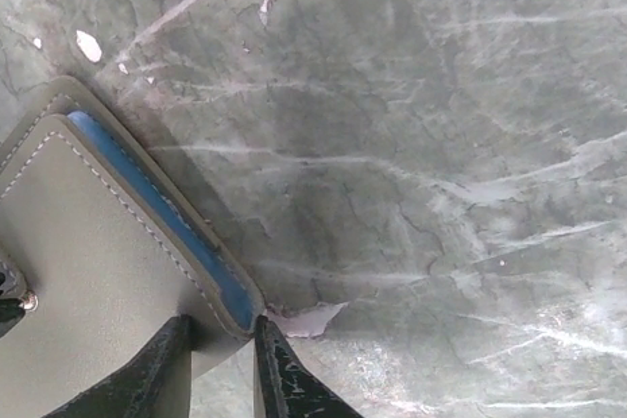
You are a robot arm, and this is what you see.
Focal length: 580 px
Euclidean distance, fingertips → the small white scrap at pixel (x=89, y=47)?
The fingertips are 78 mm from the small white scrap at pixel (x=89, y=47).
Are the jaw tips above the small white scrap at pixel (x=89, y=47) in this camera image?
No.
